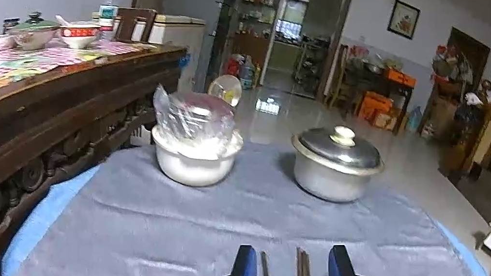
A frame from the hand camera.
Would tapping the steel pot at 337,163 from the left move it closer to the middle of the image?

no

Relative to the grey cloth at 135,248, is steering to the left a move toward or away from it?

toward

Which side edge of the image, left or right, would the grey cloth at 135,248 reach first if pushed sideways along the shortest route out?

left

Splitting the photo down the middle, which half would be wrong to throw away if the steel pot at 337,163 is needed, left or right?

right

